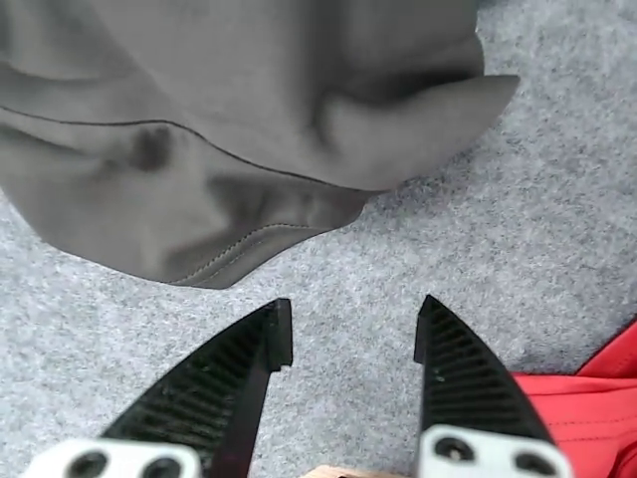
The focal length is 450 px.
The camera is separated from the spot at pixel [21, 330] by 18.9 cm.
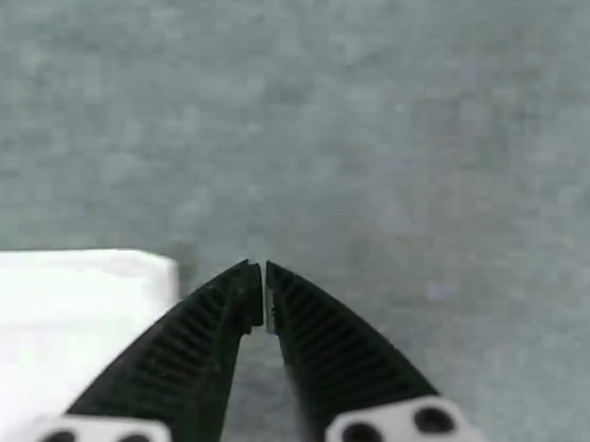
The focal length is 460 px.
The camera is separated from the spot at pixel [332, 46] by 13.1 cm.
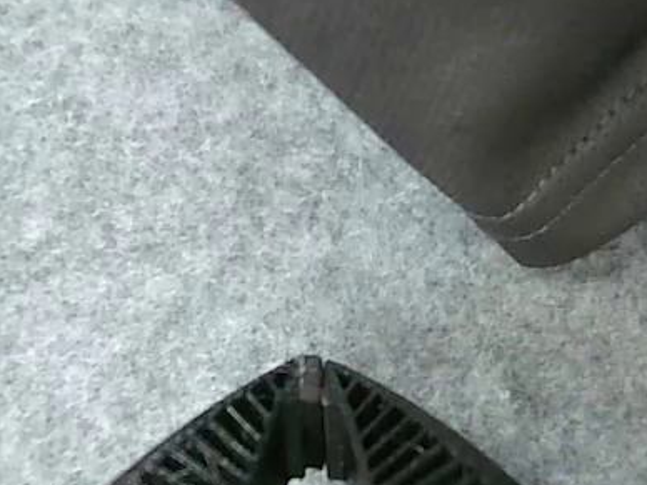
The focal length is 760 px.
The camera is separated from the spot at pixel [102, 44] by 14.9 cm.
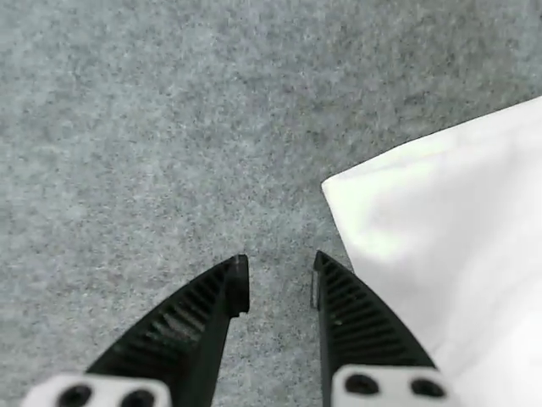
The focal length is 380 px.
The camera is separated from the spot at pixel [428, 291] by 16.6 cm.
